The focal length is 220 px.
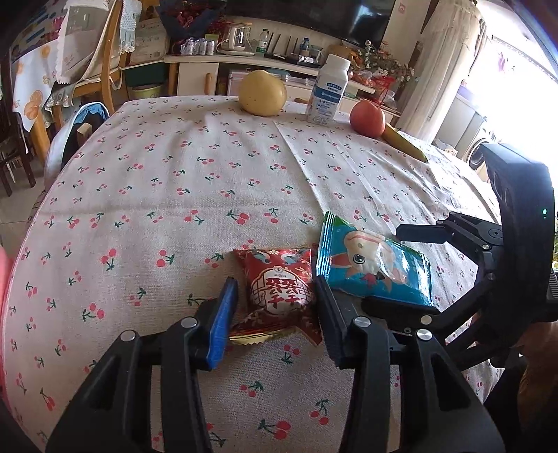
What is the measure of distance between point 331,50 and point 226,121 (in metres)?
1.556

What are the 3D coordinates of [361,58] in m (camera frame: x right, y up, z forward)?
(0.676, 1.332, 1.180)

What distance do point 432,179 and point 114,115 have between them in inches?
23.84

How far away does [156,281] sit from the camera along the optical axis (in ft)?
0.389

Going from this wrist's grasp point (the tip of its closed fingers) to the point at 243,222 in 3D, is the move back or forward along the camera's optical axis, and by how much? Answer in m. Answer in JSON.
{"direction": "forward", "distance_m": 0.036}

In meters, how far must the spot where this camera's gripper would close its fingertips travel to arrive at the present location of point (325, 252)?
0.044

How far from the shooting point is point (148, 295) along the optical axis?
0.111 m

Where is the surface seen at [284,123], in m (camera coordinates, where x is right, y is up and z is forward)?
(0.014, 0.166, 0.313)

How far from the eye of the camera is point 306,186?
21.4cm

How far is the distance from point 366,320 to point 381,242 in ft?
0.324

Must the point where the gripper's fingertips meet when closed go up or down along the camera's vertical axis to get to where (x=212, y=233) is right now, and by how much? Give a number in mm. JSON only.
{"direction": "up", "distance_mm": 30}

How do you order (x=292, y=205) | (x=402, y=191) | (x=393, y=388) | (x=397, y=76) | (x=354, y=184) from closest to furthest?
1. (x=393, y=388)
2. (x=292, y=205)
3. (x=354, y=184)
4. (x=402, y=191)
5. (x=397, y=76)

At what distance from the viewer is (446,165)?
1.456 ft

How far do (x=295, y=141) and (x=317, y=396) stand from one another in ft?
0.926

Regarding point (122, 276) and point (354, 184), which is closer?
point (122, 276)

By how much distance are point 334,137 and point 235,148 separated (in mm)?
175

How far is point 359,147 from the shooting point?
321mm

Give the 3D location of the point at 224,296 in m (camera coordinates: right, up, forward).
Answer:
(-0.025, -0.033, 0.098)

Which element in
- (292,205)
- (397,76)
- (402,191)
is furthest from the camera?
(397,76)

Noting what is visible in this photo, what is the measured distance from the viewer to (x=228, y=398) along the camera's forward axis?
0.085 metres

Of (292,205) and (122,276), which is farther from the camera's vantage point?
(292,205)

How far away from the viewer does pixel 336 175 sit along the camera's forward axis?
0.795ft

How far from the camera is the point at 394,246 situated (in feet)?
0.519

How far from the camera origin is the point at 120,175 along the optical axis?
0.170 meters

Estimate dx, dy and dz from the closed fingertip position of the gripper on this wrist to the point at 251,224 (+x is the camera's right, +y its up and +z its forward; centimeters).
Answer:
(-1.9, 3.7, 3.6)

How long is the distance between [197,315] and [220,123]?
0.880ft

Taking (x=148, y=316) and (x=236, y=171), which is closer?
(x=148, y=316)
